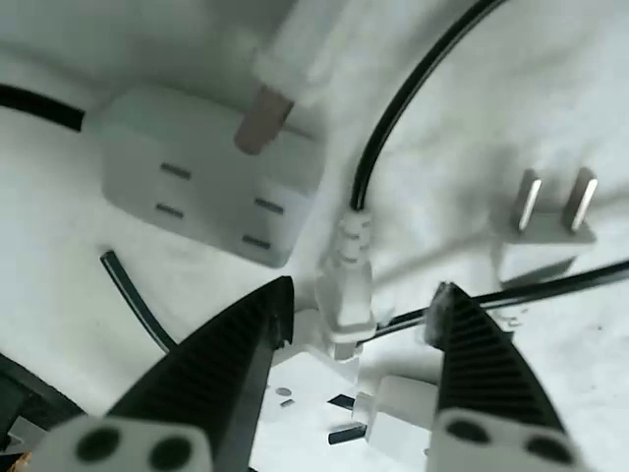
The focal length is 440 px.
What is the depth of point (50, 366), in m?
0.203
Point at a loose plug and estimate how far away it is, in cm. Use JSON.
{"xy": [545, 247], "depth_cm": 10.4}
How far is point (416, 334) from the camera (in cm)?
15.2
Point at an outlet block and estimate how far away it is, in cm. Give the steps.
Location: (211, 188)
Edge pixels: (173, 231), (219, 105)
Apparent span = sqrt((219 - 173)^2 + (231 - 105)^2) = 134 px
Actual span: about 3.2 cm
Depth = focal length * actual span / apparent span = 440 * 3.2 / 134 = 10.5 cm
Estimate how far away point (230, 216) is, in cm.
10.3
